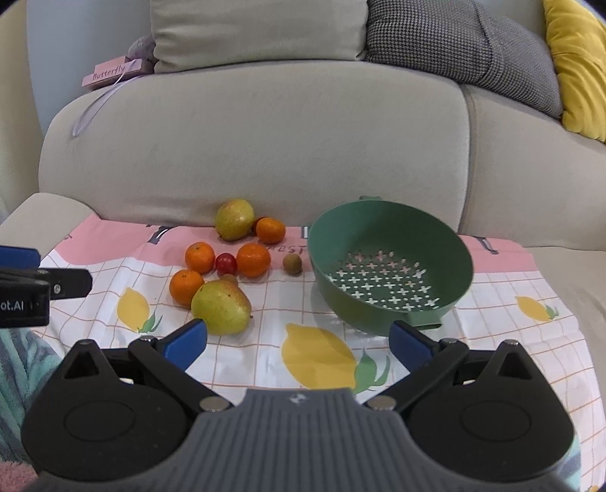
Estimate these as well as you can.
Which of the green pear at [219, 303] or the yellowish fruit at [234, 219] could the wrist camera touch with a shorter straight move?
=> the green pear
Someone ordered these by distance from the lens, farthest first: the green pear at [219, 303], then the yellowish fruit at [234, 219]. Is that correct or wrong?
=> wrong
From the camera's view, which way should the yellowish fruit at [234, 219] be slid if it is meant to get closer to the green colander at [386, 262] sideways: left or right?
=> right
